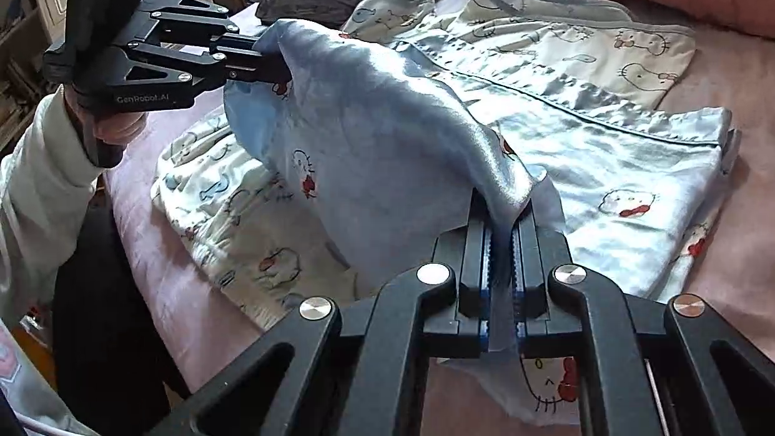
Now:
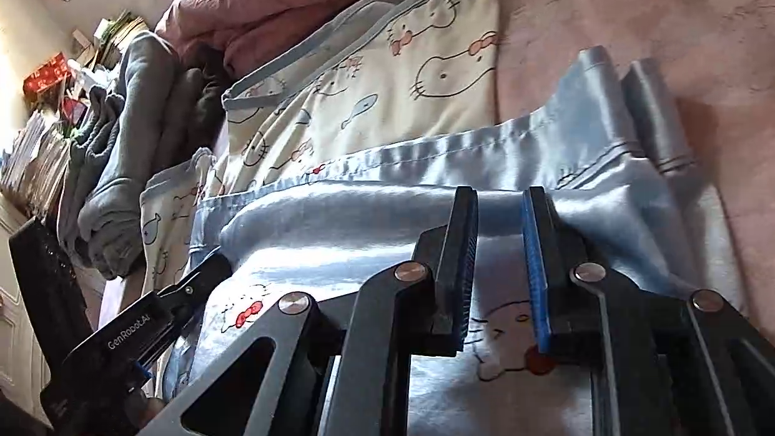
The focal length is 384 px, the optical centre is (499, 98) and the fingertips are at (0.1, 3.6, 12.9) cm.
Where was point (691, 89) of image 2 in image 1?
[745, 157]
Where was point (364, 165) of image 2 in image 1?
[575, 83]
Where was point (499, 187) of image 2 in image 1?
[640, 128]
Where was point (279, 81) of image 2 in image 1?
[523, 3]
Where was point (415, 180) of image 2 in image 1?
[600, 106]
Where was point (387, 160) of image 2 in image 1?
[591, 89]
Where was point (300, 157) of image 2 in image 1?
[522, 55]
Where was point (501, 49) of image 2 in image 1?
[675, 85]
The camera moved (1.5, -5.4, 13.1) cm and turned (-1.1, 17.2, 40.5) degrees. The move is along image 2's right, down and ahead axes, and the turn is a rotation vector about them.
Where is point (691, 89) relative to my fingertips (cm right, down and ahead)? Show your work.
Match in image 1: (745, 157)
Lens distortion: too large to triangulate
Depth by eye ~ 12.3 cm
Right of the camera ~ 6.8 cm
Down from the camera ~ -0.3 cm
From the fingertips = (right, down, depth) - fingertips = (6.8, -0.3, 12.3) - (0.1, 3.6, 12.9) = (6.7, -3.9, -0.6) cm
Between the fingers? no
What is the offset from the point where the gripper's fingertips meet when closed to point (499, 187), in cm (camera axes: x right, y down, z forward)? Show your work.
Match in image 1: (640, 128)
Lens distortion: small
Corrected for the turn = (640, 128) rotated by (1.1, -17.2, -40.5) degrees = (512, 65)
Disparity in y = 65 - 187 = -122 px
Pixels from centre = 65 - 98 = -33 px
Depth = (focal length * move down - pixels from centre * move ahead) / disparity = (384 * (-5.4) - (-33) * 13.1) / (-122) = (-2073.6 - (-432.3)) / (-122) = -1641.3 / (-122) = 13.5 cm
Right of the camera = (x - centre x) * depth / focal length = (499 - 499) * 13.5 / 384 = 0.0 cm
Down from the camera = (y - centre y) * depth / focal length = (187 - 98) * 13.5 / 384 = 3.1 cm
From the fingertips = (right, down, depth) - fingertips = (0.0, 3.1, 13.5) - (0.1, 3.6, 12.9) = (-0.1, -0.5, 0.6) cm
Between the fingers? maybe
